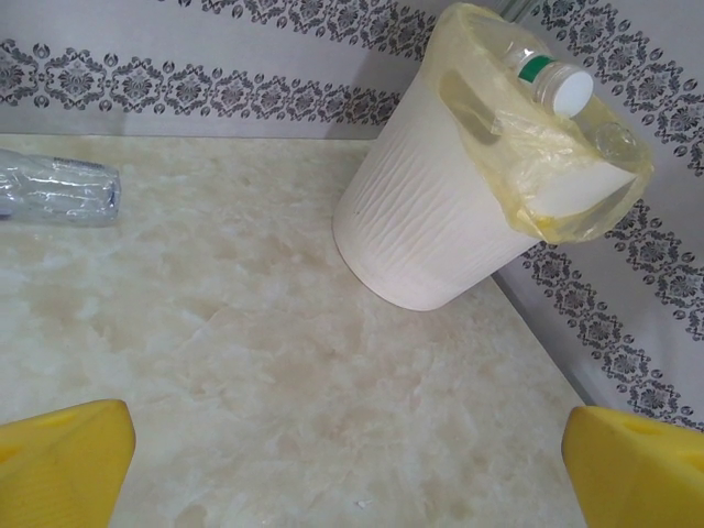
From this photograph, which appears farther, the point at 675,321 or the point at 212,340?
the point at 675,321

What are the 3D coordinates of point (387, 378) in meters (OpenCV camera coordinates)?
(0.050, 0.130, 0.507)

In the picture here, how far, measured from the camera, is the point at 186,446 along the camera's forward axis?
360 millimetres

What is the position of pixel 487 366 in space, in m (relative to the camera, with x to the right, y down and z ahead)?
(0.201, 0.139, 0.606)

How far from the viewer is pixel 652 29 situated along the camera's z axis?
1.842 ft

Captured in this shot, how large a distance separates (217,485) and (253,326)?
0.16 metres

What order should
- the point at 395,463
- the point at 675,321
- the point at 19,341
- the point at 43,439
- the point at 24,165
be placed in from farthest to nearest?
the point at 675,321
the point at 395,463
the point at 24,165
the point at 19,341
the point at 43,439

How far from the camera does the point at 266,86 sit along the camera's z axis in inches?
22.63

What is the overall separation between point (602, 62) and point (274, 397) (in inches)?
24.87

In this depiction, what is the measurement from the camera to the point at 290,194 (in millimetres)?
610

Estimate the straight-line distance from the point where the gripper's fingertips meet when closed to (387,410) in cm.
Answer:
40.9

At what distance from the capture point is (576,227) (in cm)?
44.7

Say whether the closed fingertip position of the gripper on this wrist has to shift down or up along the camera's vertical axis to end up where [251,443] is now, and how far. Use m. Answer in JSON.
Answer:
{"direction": "down", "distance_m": 0.124}

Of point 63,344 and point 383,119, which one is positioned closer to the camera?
point 63,344

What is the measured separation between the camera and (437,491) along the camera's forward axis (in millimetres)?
452

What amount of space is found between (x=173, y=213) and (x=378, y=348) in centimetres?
28.7

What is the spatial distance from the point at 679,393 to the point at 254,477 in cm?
60.7

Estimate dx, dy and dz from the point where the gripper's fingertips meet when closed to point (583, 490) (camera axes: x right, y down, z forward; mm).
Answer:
(49, 12, -5)

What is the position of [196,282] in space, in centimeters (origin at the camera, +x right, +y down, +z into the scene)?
(-15.6, 1.5, 45.4)

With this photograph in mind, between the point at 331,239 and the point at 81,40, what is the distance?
349 mm

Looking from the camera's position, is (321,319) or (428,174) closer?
(428,174)

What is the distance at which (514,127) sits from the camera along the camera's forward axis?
1.173 ft

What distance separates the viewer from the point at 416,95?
0.46m

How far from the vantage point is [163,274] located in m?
0.44

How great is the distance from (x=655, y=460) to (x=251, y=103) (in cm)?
60.2

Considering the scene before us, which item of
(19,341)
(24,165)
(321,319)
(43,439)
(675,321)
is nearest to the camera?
(43,439)

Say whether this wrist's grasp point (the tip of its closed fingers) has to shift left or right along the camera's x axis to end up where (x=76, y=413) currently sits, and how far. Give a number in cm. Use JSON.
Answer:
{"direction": "left", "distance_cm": 5.3}
